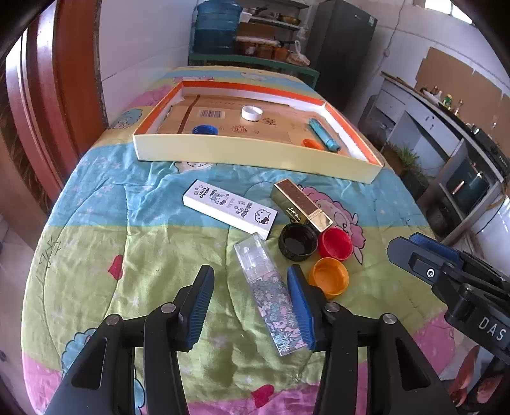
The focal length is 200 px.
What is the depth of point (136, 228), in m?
0.137
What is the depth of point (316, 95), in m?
0.503
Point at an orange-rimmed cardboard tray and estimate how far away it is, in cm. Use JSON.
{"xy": [255, 151], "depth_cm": 19.0}
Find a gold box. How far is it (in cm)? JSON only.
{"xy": [299, 204], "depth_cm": 16.1}
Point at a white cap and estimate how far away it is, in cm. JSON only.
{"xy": [252, 112], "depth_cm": 27.2}
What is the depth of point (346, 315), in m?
0.071
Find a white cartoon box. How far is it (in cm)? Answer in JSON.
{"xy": [229, 212], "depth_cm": 15.2}
